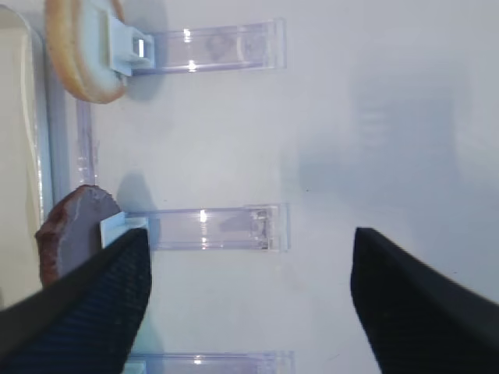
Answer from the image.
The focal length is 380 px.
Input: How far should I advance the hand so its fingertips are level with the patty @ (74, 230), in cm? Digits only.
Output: 11.8
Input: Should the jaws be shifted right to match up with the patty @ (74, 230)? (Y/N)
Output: N
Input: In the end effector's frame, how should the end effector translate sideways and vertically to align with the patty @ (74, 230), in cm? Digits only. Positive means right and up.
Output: [-11.6, -5.9]
